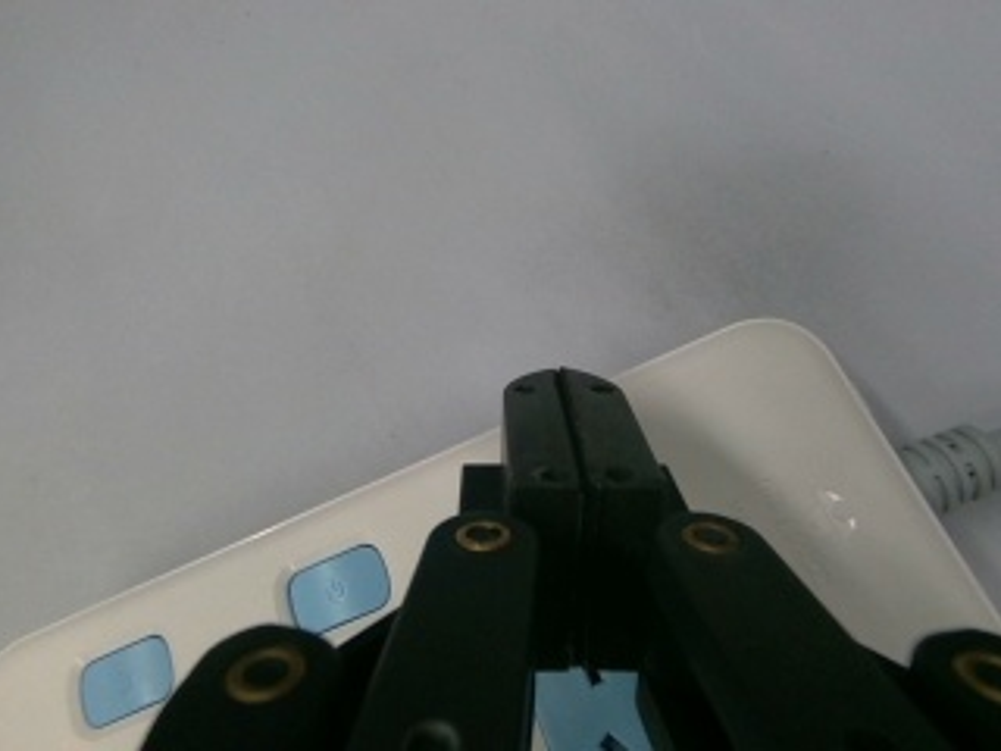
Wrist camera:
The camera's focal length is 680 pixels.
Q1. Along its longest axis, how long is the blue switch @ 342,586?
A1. That's around 1.8 cm.

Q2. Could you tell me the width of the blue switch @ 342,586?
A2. It measures about 1.0 cm.

